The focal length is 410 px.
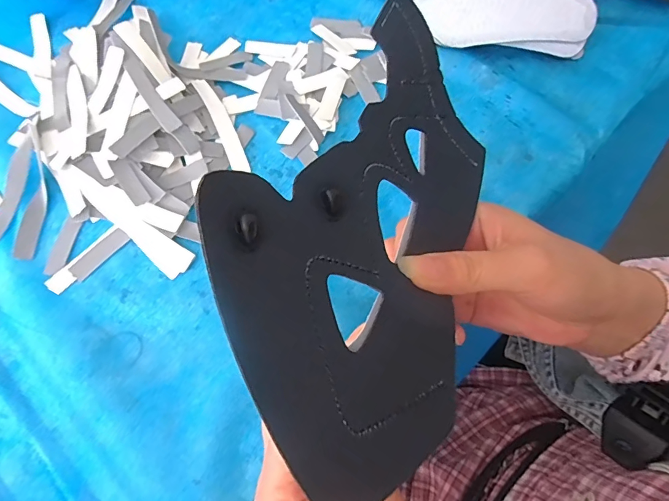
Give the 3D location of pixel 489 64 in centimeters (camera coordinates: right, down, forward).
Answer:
(13.1, -15.8, 35.0)

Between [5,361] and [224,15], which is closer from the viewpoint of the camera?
[5,361]

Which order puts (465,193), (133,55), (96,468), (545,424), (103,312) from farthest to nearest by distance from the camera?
(545,424)
(133,55)
(103,312)
(96,468)
(465,193)

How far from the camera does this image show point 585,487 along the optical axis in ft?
0.85

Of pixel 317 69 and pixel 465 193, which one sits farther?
pixel 317 69

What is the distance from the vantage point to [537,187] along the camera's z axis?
322mm

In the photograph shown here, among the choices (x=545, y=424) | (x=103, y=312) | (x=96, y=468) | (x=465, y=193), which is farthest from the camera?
(x=545, y=424)

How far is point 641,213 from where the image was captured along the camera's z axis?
5.968 ft

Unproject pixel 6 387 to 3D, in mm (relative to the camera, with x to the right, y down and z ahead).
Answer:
(-214, 89, 269)

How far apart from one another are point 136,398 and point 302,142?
217 mm

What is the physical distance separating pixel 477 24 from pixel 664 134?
0.24 meters

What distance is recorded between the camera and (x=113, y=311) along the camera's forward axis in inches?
11.23

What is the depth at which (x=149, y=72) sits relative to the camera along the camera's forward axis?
12.92 inches

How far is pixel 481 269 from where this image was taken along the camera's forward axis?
0.614 feet

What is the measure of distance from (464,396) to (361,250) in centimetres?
35.0

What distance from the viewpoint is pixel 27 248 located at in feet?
0.98

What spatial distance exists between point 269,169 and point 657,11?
38.1cm

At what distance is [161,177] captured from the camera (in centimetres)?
31.5

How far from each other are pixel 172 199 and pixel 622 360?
1.007 ft

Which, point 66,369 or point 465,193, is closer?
point 465,193

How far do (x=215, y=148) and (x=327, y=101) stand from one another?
98 millimetres

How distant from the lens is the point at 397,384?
0.16 m

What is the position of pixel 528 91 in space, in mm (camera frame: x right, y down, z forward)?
(162, -133, 347)
